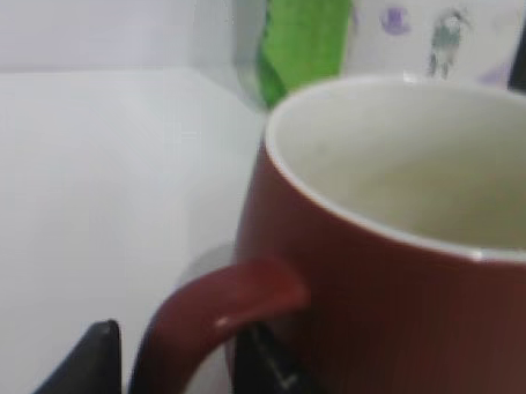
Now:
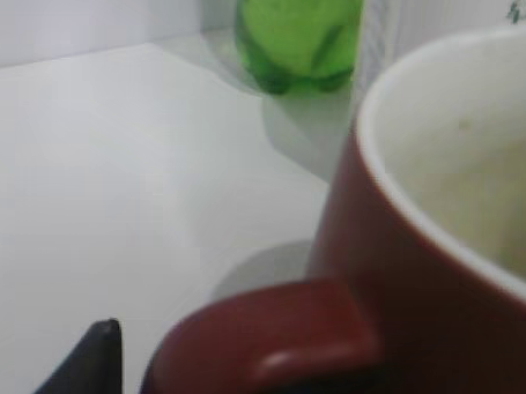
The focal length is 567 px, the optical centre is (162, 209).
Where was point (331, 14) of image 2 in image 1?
[329, 57]
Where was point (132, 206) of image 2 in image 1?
[148, 179]
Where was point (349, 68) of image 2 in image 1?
hidden
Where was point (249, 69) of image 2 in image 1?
[263, 96]
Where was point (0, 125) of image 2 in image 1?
[59, 112]
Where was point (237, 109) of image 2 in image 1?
[247, 124]
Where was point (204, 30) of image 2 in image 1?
[233, 62]
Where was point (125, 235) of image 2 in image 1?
[139, 197]
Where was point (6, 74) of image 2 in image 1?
[70, 76]
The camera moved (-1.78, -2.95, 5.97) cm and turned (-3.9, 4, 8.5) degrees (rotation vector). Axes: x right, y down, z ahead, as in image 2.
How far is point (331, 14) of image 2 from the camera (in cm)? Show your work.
In image 1: (329, 57)
Lens distortion: small
Corrected for the turn = (329, 57) rotated by (3.9, -4, -8.5) degrees = (263, -3)
Parallax in x = 263 − 331 = -68 px
Pixels from centre = 263 − 162 = 101 px
Depth = (focal length × move right − pixels from centre × move ahead) / parallax = (567 × (-1.78) − 101 × 5.97) / (-68) = (-1009.26 − 602.97) / (-68) = -1612.23 / (-68) = 23.7 cm
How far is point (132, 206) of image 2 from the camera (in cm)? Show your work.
In image 1: (148, 179)
Lens distortion: small
Corrected for the turn = (148, 179) rotated by (3.9, -4, -8.5) degrees = (101, 145)
Parallax in y = 145 − 206 = -61 px
Pixels from centre = 145 − 209 = -64 px
Depth = (focal length × move down − pixels from centre × move ahead) / parallax = (567 × (-2.95) − (-64) × 5.97) / (-61) = (-1672.65 − (-382.08)) / (-61) = -1290.57 / (-61) = 21.2 cm
